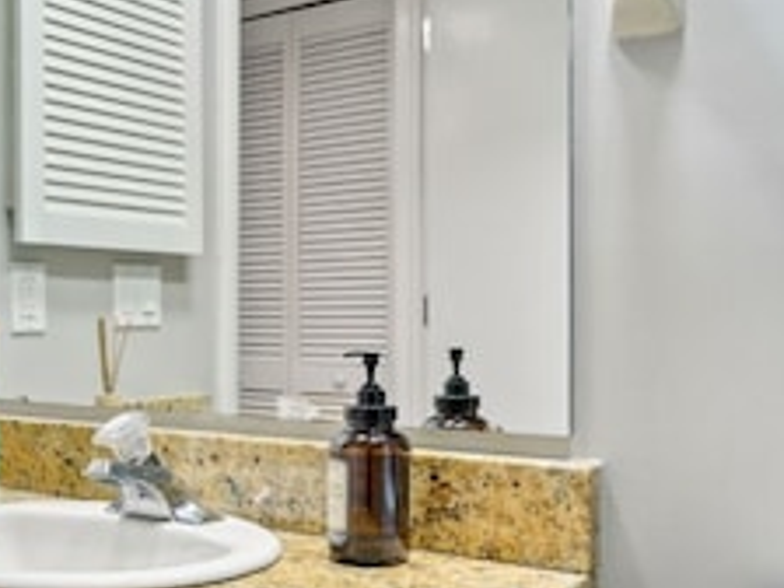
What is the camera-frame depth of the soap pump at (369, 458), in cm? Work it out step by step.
Edge pixels: (369, 349), (369, 566)
Actual size across the line of sight: about 22.4 cm
Size in pixels = 566 - 349 = 217 px
Focal length: about 1020 px
Distance = focal length * actual size / size in pixels = 1020 * 22.4 / 217 = 105.3 cm
